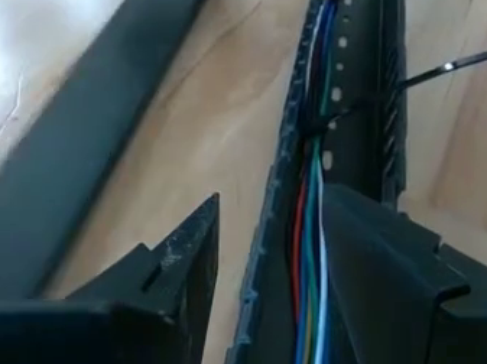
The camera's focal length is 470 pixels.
Q1. In the approach direction, what's the distance between the fingertips and the black slotted duct located at (x=364, y=77)? Answer in a sentence.
A1. Projected onto the approach axis, the distance from the fingertips to the black slotted duct located at (x=364, y=77) comes to 17.2 cm.

Q2. Measure the sideways offset of the black slotted duct located at (x=364, y=77) from the jaws. Answer in a sentence.
A2. Measured sideways from the fingers, the position of the black slotted duct located at (x=364, y=77) is 6.9 cm right.

